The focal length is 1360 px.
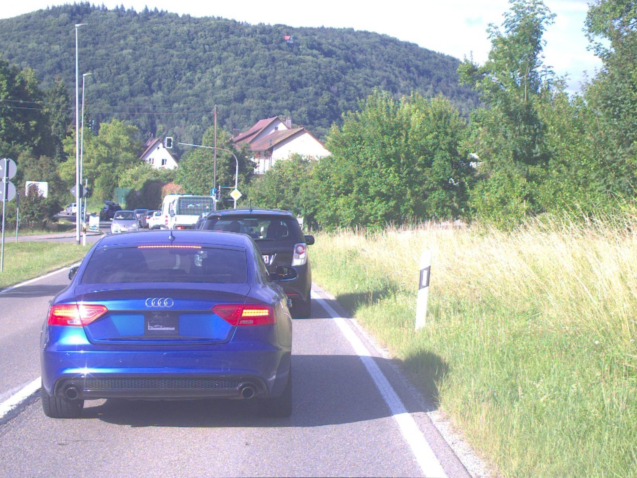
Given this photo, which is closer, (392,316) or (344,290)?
(392,316)

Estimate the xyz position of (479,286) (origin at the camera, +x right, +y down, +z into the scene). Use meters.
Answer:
(2.41, 0.71, 20.46)

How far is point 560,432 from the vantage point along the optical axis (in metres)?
8.70

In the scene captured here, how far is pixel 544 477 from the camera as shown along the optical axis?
769 centimetres

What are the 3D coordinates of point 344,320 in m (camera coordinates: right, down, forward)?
(0.37, 1.17, 19.81)

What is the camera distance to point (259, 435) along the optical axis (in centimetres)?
949

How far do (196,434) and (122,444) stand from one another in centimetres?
61

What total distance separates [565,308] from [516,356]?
14.6 feet

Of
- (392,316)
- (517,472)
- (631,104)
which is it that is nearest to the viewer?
(517,472)

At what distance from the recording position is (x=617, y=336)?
43.9 ft

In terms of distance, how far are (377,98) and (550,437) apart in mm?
50895

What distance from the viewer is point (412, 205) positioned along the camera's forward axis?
5741 cm

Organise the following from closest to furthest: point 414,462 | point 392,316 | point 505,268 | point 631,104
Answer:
point 414,462 → point 392,316 → point 505,268 → point 631,104

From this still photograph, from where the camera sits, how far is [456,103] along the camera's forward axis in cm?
7119

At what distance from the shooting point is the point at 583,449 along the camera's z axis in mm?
8072

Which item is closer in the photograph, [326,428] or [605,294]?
[326,428]

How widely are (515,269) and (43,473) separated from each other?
13.0 meters

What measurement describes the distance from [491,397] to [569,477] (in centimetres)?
299

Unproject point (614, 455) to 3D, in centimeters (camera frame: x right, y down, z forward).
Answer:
(165, 120, 761)

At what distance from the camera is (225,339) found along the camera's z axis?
359 inches

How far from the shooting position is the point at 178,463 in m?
8.37

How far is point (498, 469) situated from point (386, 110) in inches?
1971

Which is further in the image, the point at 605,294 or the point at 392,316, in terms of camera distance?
the point at 392,316
